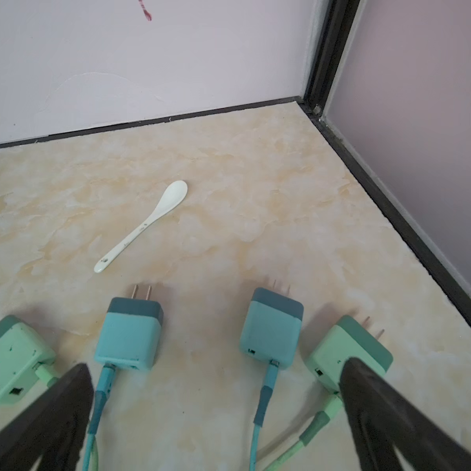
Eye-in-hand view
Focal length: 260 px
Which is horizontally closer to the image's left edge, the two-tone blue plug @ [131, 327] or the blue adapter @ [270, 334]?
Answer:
the two-tone blue plug
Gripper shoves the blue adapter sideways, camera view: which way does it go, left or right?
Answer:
right
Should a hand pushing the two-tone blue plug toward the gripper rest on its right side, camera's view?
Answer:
no
